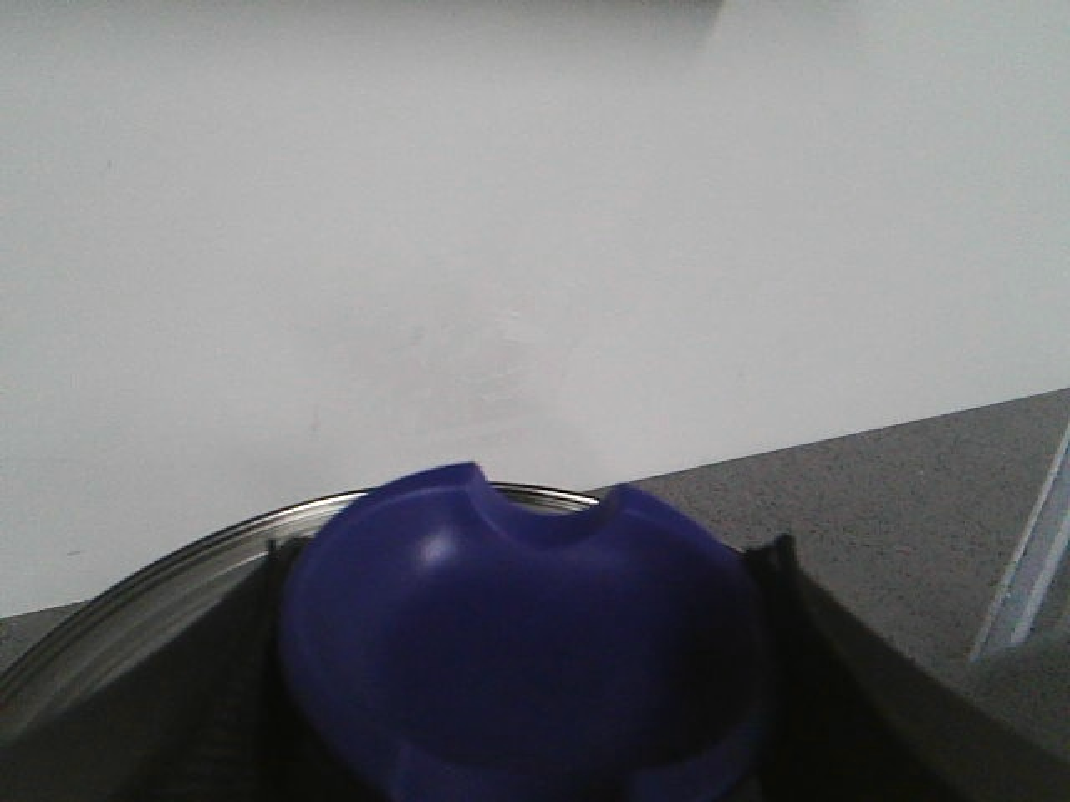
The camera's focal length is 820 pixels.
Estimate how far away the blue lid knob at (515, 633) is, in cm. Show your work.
Physical span: about 5.7 cm
Endpoints: (280, 633), (763, 633)
Apparent span = 763 - 280 = 483 px
Distance from the camera = focal length * physical span / apparent span = 820 * 5.7 / 483 = 9.7 cm
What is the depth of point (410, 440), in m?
0.400
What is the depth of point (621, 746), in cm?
9.7
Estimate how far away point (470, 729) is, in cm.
9.8
